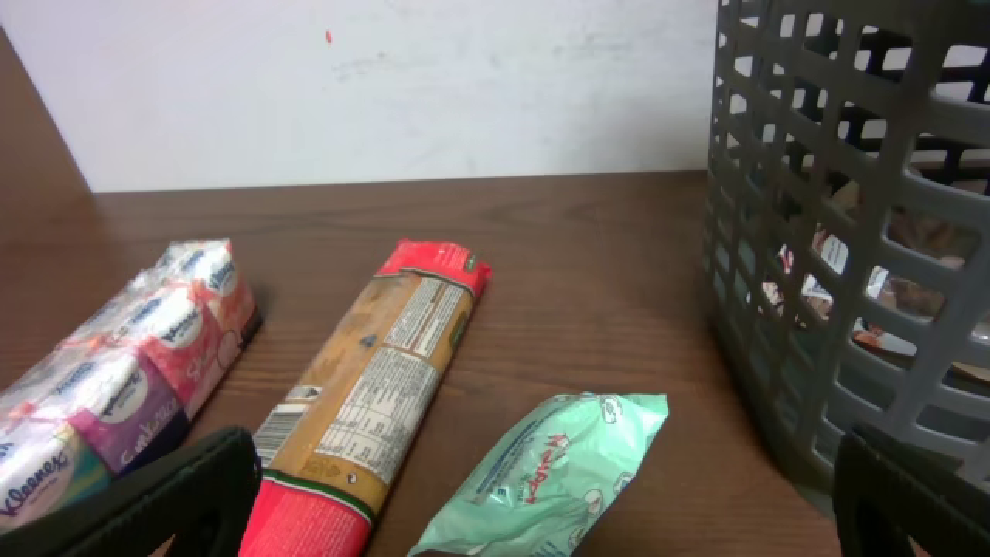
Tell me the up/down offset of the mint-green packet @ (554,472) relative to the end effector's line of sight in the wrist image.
10.4 cm down.
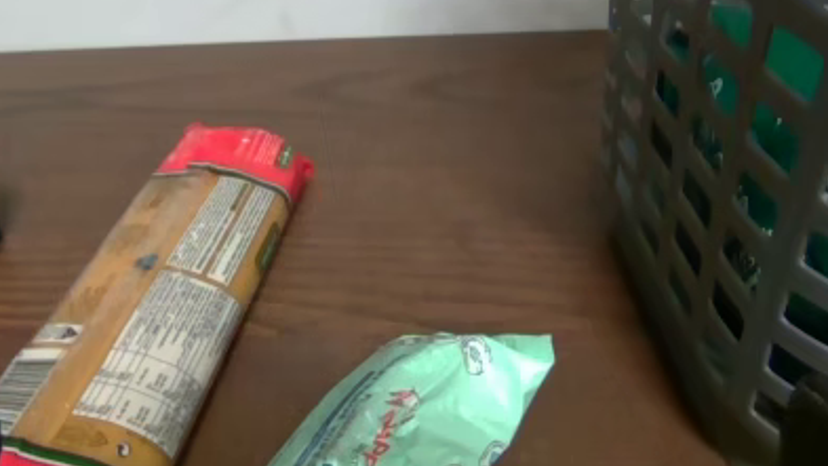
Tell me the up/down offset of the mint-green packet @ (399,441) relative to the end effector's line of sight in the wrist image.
10.4 cm down.
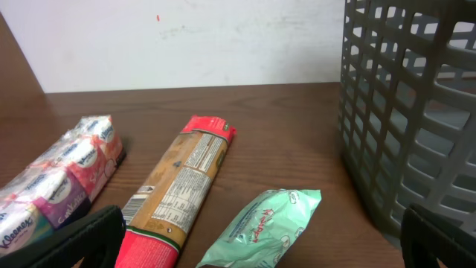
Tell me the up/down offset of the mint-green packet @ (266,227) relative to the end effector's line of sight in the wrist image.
10.4 cm down.
